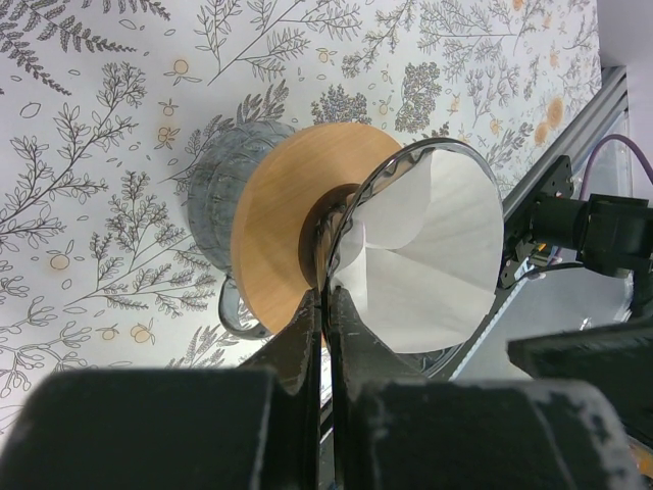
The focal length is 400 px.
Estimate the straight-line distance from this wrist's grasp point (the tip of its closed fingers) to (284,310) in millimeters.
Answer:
51

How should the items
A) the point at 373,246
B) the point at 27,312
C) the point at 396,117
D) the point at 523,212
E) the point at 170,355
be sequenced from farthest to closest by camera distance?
the point at 523,212 > the point at 396,117 > the point at 170,355 > the point at 27,312 > the point at 373,246

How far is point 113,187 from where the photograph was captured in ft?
0.768

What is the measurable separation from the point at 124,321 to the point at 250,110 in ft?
0.530

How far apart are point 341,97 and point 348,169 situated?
0.144m

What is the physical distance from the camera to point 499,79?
432mm

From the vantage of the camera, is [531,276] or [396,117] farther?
[531,276]

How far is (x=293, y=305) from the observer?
196 millimetres

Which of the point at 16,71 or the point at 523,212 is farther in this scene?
the point at 523,212

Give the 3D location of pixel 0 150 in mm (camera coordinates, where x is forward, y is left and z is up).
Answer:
(200, 168, 48)

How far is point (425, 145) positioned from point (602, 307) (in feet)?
2.753

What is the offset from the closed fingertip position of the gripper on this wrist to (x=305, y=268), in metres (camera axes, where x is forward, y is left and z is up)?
(0.042, 0.011, 0.009)

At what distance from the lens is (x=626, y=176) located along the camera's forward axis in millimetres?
711

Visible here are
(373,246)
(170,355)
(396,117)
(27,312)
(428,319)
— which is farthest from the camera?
(396,117)

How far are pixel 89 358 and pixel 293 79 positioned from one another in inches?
9.08

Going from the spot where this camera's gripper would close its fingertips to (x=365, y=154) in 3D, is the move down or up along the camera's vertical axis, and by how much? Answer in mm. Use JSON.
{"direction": "up", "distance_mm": 66}

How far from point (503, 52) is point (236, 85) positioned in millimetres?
313

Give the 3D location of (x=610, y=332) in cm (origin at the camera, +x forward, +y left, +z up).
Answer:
(13.1, -9.2, -2.8)

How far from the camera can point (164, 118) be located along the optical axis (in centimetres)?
24.2

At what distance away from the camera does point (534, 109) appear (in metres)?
0.487

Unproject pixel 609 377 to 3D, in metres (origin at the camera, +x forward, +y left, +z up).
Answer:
(0.127, -0.089, -0.042)

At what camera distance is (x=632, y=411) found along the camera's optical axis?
0.123m

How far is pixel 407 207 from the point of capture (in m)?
0.158

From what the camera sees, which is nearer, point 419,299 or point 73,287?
point 419,299

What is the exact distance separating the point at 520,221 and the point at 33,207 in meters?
0.496

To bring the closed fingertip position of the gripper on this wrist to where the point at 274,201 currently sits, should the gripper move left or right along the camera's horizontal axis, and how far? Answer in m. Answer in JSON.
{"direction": "left", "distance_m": 0.024}

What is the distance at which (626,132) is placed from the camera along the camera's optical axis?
67.4 cm
